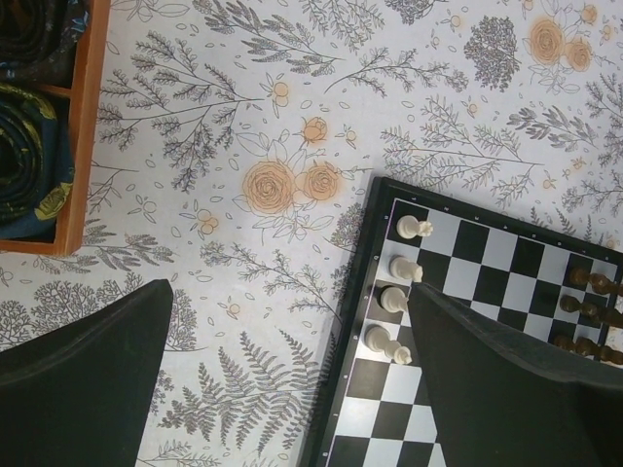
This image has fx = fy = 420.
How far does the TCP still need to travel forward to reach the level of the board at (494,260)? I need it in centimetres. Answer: about 13 cm
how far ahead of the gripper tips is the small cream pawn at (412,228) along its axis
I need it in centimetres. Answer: about 13 cm
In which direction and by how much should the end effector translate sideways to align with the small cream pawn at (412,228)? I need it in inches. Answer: right 4 in
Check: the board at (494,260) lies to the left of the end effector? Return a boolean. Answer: false
